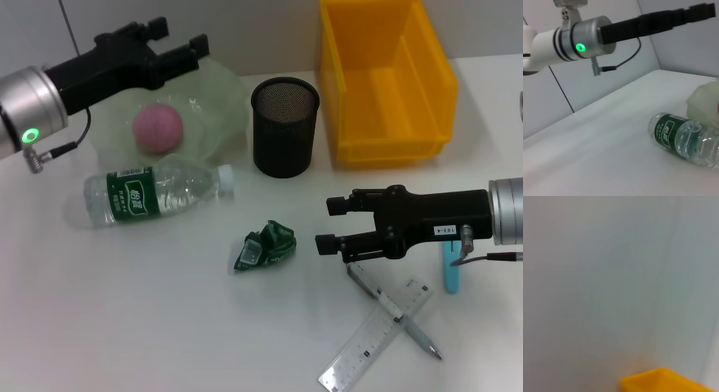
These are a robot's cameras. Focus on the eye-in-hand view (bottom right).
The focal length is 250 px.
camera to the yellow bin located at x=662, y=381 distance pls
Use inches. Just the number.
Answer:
21
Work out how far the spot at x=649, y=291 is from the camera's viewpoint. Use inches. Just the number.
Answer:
18
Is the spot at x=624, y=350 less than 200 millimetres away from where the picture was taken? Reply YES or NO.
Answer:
NO
